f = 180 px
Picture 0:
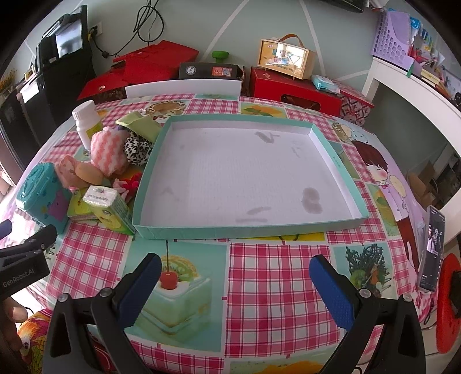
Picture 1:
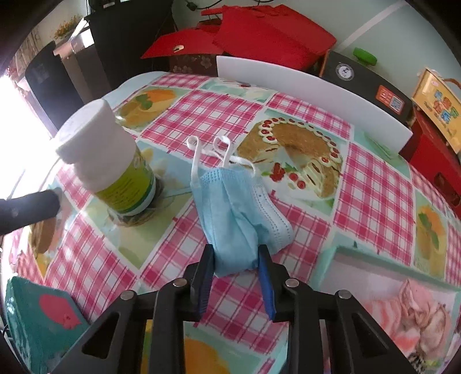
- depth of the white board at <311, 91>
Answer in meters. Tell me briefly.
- Maybe 0.240 m.
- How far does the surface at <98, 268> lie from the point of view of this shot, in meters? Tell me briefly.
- Looks like 0.127 m.
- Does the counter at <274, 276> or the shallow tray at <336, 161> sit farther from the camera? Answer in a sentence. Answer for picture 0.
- The more distant is the shallow tray.
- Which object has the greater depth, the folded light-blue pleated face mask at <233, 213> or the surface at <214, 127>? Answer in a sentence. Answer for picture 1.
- The surface at <214, 127> is the farther one.
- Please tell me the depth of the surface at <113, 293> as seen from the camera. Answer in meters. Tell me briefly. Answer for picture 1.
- About 0.117 m.
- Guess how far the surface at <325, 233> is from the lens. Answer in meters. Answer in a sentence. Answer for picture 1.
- The surface at <325, 233> sits about 0.138 m away.
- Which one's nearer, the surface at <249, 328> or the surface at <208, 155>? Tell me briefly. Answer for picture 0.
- the surface at <249, 328>
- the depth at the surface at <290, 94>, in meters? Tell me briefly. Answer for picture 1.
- 0.266 m, roughly.
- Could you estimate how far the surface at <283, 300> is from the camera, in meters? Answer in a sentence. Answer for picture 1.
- I'd estimate 0.070 m.
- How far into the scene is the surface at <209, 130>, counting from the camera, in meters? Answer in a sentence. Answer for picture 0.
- The surface at <209, 130> sits about 0.311 m away.
